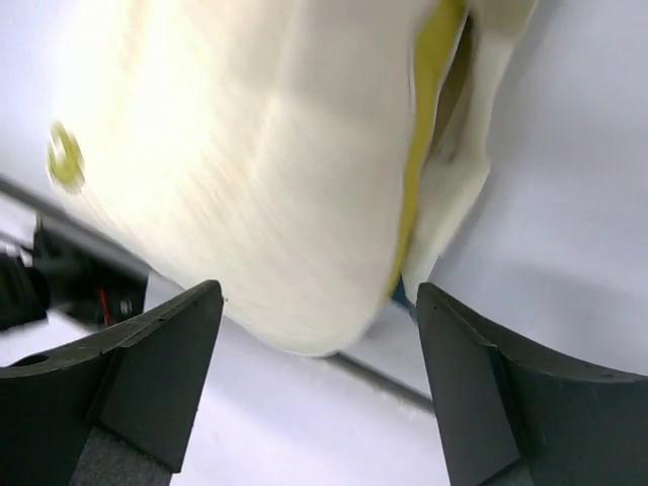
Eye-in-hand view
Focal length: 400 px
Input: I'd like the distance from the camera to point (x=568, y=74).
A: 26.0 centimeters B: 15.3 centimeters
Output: A: 26.0 centimeters
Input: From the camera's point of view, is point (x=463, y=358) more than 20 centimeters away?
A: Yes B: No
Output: B: No
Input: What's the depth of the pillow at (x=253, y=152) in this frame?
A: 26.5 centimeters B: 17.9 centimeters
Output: A: 26.5 centimeters
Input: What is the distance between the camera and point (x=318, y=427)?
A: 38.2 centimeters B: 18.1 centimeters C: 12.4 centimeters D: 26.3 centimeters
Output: A: 38.2 centimeters
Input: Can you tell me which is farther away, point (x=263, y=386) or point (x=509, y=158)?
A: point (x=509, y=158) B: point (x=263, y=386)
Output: B: point (x=263, y=386)
